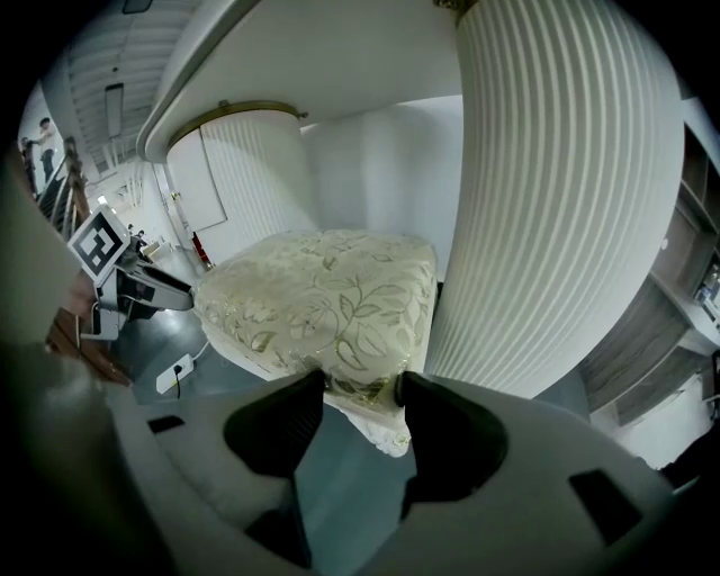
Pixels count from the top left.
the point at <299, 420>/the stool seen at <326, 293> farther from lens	the stool seen at <326, 293>
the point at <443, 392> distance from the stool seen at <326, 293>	93 mm
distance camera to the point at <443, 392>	62 mm
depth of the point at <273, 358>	105 mm
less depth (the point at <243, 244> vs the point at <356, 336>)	the point at <356, 336>
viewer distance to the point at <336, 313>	110 mm
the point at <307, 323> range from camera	109 mm
